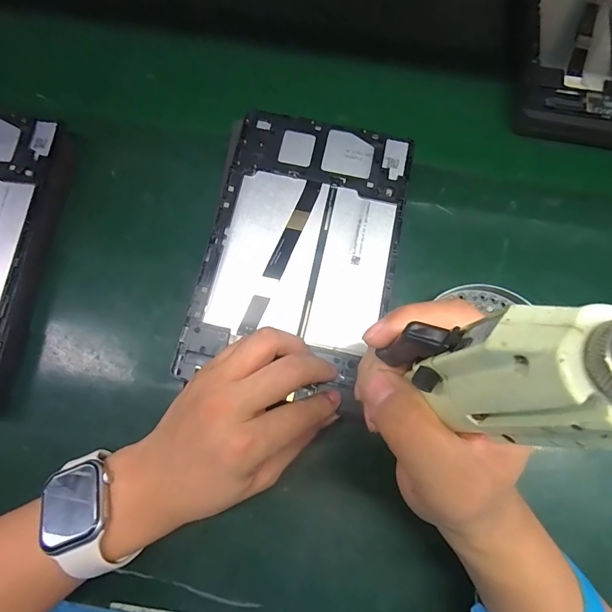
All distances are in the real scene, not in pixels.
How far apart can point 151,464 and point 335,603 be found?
167 mm

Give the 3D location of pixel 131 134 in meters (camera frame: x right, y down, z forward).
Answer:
(-0.165, -0.162, 0.360)

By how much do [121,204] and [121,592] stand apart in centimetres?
30.5

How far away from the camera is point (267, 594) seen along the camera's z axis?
26.9cm

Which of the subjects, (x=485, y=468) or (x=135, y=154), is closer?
(x=485, y=468)

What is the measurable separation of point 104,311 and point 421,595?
0.330 meters

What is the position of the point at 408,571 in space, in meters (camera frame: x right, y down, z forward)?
(0.077, 0.198, 0.283)

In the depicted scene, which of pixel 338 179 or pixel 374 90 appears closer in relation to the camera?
pixel 338 179

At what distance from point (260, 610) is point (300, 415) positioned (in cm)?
14.8

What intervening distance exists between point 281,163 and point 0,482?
12.87 inches

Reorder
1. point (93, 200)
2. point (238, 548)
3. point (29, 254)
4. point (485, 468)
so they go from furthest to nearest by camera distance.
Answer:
point (93, 200)
point (29, 254)
point (238, 548)
point (485, 468)

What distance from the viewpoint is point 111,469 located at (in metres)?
0.241

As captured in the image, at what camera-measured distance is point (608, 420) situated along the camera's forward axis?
84mm

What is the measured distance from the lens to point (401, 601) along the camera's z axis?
274 mm

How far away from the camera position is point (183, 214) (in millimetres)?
357

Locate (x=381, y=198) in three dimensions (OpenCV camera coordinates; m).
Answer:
(0.063, -0.090, 0.320)

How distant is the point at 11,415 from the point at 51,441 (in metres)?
0.037

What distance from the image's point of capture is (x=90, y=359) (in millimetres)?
308

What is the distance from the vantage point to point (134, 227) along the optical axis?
34.6 cm

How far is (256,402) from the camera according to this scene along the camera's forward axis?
0.738 feet

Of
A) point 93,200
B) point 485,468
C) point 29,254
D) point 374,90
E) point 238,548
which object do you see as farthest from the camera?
point 374,90

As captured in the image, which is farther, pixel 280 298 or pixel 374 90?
pixel 374 90

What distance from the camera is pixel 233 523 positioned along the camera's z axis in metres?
0.278
